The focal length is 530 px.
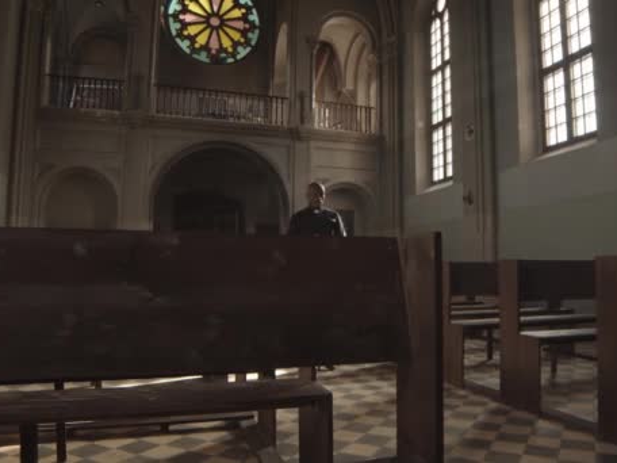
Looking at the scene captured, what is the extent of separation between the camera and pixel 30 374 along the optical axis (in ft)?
5.16

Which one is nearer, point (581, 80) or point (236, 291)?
point (236, 291)

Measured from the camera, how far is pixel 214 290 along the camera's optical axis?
179cm

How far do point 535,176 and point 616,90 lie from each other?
6.26 feet

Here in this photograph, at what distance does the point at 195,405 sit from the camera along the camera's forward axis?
5.32ft

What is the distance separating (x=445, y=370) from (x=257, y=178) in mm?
11920

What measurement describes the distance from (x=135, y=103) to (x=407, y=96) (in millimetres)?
6427

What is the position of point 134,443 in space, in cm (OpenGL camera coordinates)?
(-104, -127, -323)

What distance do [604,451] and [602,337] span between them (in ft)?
2.34

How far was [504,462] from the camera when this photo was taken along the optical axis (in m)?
2.86

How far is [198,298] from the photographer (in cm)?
176

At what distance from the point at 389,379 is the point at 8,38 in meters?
9.63

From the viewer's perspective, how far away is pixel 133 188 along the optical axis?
1196 centimetres

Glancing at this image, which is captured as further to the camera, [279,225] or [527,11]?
[279,225]

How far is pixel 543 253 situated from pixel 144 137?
28.7 ft

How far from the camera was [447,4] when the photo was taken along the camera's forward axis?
37.4 feet

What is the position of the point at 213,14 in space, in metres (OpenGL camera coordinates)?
(-2.72, 6.22, -15.36)

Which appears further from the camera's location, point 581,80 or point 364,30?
point 364,30

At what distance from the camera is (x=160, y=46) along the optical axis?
16.2 metres

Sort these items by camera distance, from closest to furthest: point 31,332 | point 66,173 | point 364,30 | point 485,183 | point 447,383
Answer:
1. point 31,332
2. point 447,383
3. point 485,183
4. point 66,173
5. point 364,30

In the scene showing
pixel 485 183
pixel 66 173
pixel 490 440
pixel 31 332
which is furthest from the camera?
pixel 66 173

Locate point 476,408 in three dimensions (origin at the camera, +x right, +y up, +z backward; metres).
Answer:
(1.31, -1.38, -4.08)

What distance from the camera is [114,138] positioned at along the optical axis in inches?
474
